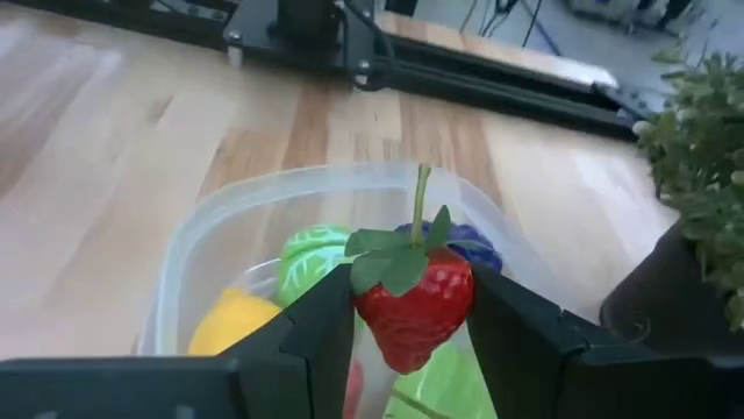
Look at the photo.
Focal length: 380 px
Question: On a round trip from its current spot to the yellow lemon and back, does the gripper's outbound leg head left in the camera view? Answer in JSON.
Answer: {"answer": "yes"}

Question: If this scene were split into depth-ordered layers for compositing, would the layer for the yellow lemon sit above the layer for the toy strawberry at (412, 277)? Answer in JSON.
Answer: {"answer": "no"}

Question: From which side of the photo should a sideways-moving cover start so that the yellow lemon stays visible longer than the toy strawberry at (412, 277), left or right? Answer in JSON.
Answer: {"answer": "right"}

